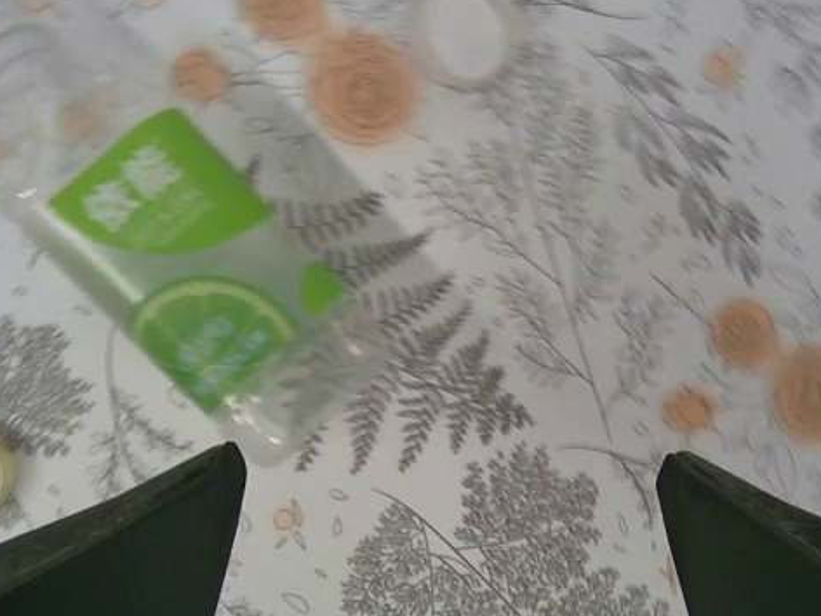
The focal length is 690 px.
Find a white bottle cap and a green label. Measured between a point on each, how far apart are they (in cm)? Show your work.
White bottle cap: pixel (463, 18), depth ≈ 25.2 cm
Green label: pixel (162, 192), depth ≈ 18.8 cm
Gap across the image ≈ 11.7 cm
Depth gap = 25.2 − 18.8 = 6.4 cm
Total distance = √(gap across the image² + depth gap²) = √(11.7² + 6.4²) = 13.3 cm
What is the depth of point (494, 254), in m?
0.259
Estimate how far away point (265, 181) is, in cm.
24.5
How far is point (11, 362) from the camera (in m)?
0.236
